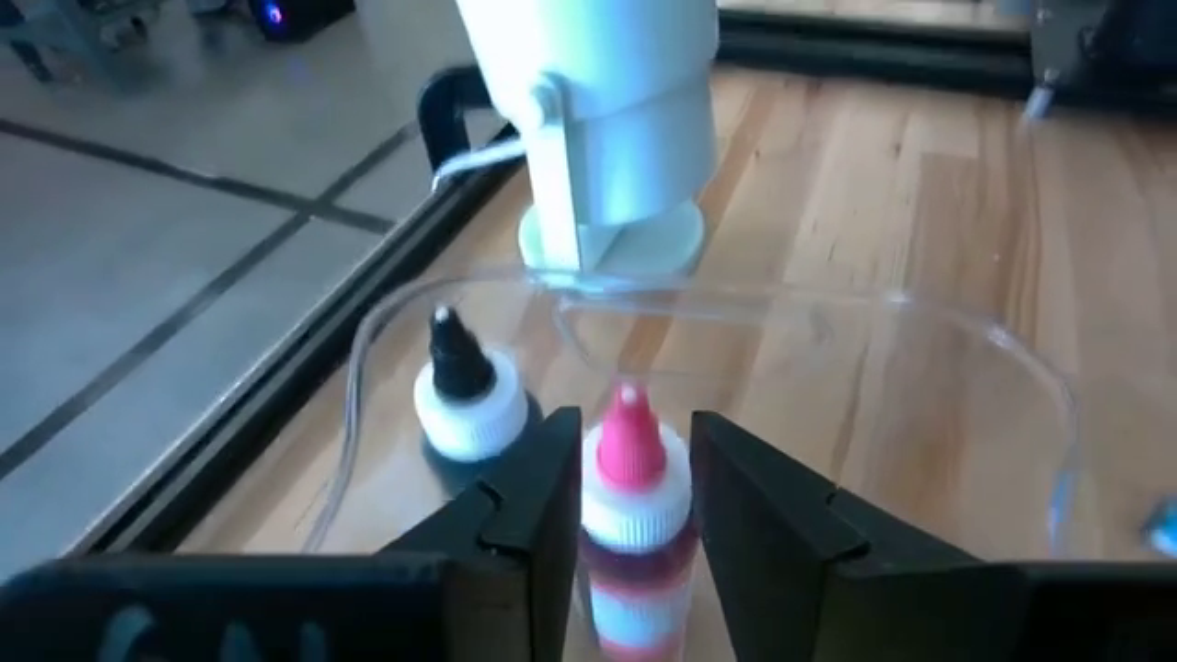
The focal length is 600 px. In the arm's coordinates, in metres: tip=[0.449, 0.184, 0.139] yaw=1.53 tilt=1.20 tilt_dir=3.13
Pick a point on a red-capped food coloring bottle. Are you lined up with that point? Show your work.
Red-capped food coloring bottle: at (628, 497)
Spot straight below the gripper: (648, 440)
Error right in the picture: about -0.004 m
Error up in the picture: about -0.006 m
Picture right, in the arm's axes = (cos(yaw), sin(yaw)) = (cos(1.53), sin(1.53)) = (0.041, 0.999)
Picture up, in the arm's axes = (-sin(yaw), cos(yaw)) = (-0.999, 0.041)
Move = error right * picture right + error up * picture up = -0.004 * (0.041, 0.999) + (-0.006) * (-0.999, 0.041) = (0.006, -0.004) m
Target = tip + move = (0.449, 0.184) + (0.006, -0.004) = (0.455, 0.180) m
Distance to move = sqrt(0.006^2 + (-0.004)^2) = 0.007 m
Lined up (within 0.02 m)? 0.007 < 0.02, so yes
